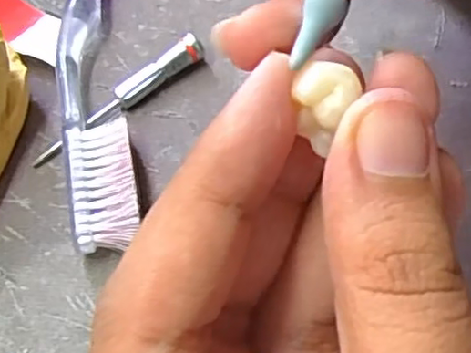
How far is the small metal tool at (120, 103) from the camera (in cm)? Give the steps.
Opposite edges: (35, 168), (200, 43)
True size parallel to the image plane ≈ 6.1 cm
Apparent size = √((200 − 35)² + (168 − 43)²) = 207 px
Focal length ≈ 650 px
Distance = focal length × true size / apparent size = 650 × 6.1 / 207 = 19.2 cm
